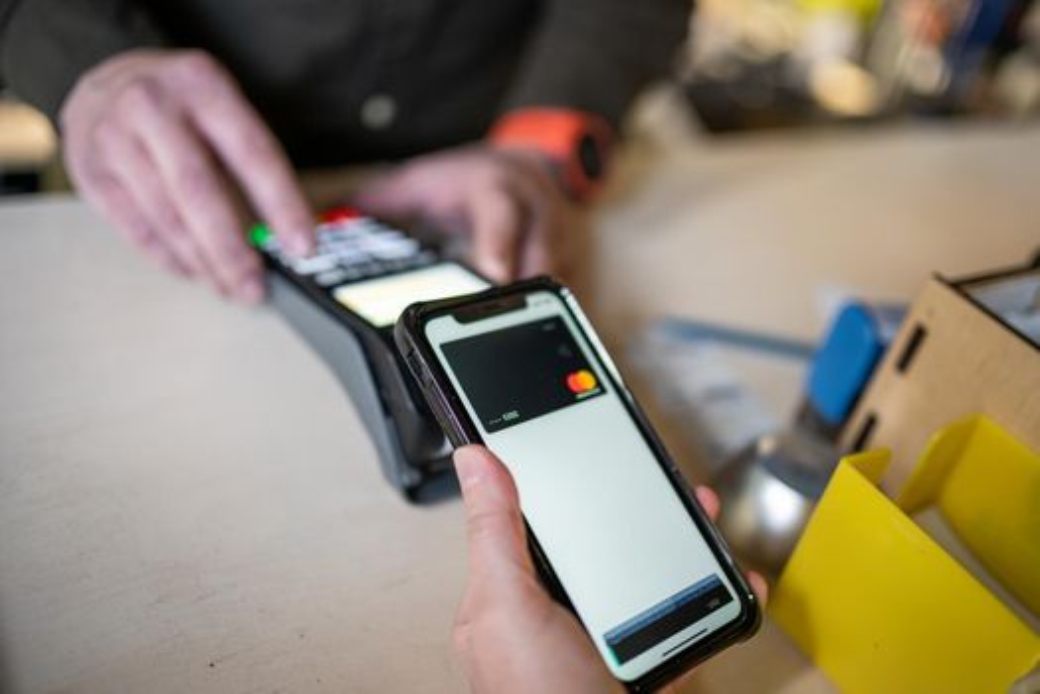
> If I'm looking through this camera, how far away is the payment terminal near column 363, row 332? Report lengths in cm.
37.1cm
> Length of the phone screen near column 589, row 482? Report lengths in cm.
13.2cm
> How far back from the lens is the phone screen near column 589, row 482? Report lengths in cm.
32.9cm
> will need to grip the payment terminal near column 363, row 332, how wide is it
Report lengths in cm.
7.6cm
